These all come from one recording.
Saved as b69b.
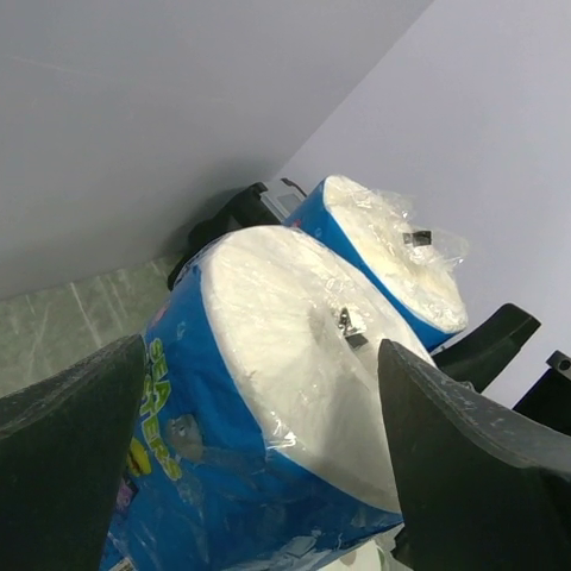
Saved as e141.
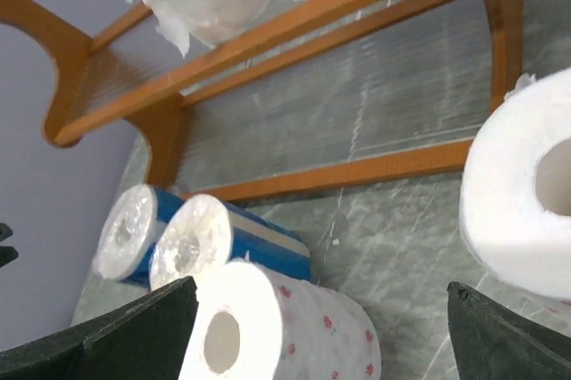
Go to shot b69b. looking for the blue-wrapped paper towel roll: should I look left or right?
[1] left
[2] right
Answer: [2] right
